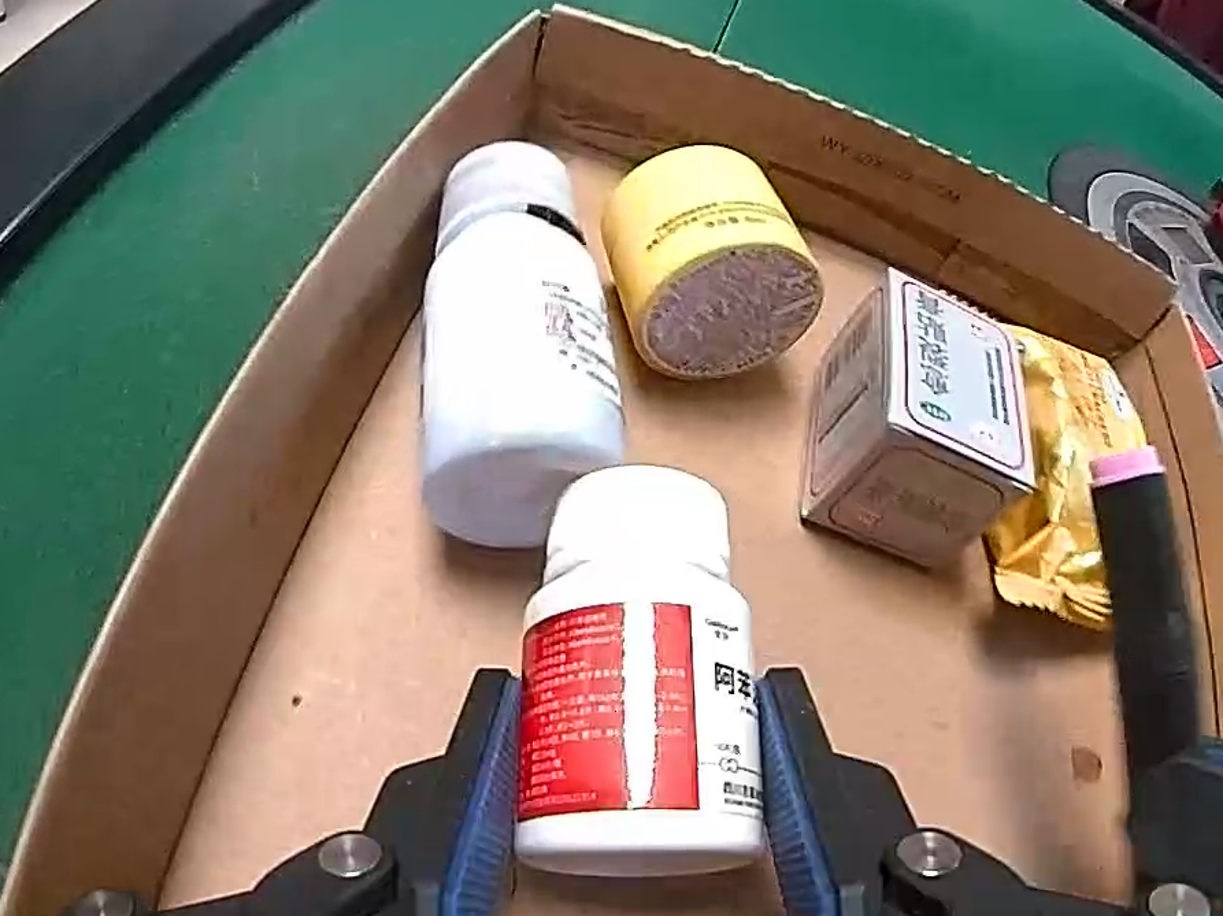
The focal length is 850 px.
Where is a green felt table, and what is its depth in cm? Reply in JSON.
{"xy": [28, 485], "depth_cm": 13.0}
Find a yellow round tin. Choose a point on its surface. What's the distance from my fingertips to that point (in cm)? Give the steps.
Where the fingertips would meet: at (637, 695), depth ≈ 13.1 cm
Yellow round tin: at (712, 259), depth ≈ 15.2 cm
Ahead = object depth - fingertip depth = 15.2 - 13.1 = 2.1 cm
Right of the fingertips ≈ 1.4 cm
Down from the fingertips ≈ -7.4 cm
Distance = √(ahead² + right² + down²) = √(2.1² + 1.4² + (-7.4)²) = 7.8 cm
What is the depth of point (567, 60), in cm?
19.9
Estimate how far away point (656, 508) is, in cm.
11.9
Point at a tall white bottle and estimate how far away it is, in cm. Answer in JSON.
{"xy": [514, 348], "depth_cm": 12.8}
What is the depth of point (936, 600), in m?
0.169
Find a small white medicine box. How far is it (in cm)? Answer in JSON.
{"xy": [918, 416], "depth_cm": 14.3}
